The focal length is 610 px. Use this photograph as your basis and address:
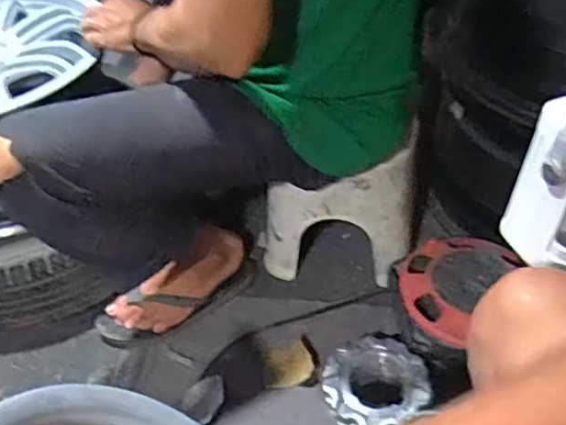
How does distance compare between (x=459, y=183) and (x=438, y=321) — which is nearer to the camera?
(x=438, y=321)

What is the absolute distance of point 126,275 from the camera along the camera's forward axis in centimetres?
80.1

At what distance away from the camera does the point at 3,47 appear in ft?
3.046

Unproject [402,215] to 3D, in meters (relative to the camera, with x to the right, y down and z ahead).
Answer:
(0.173, 0.004, 0.902)

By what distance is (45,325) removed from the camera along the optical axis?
3.087 ft

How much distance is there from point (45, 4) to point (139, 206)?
1.590 feet

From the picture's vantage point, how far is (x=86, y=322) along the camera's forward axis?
96.7cm

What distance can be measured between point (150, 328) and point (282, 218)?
10.17 inches

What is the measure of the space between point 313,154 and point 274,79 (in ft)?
0.337

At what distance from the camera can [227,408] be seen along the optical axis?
85.1 cm

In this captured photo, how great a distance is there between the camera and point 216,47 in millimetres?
587

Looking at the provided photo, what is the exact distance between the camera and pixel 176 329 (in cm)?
92.4

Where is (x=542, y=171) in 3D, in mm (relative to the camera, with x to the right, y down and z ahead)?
(231, -37, 556)

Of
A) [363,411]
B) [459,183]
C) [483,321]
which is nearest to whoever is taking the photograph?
[483,321]

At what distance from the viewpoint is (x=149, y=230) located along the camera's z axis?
75.6 centimetres

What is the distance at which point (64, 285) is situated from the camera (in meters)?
0.889

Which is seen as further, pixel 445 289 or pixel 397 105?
pixel 445 289

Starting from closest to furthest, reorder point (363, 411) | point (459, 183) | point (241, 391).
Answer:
1. point (363, 411)
2. point (241, 391)
3. point (459, 183)

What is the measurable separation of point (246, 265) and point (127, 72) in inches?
17.00

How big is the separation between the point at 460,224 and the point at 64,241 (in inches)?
25.41

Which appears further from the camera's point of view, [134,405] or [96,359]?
[96,359]

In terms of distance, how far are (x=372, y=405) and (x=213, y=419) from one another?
21.5 centimetres

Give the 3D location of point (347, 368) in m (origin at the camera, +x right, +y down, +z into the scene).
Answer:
(0.085, 0.207, 0.815)
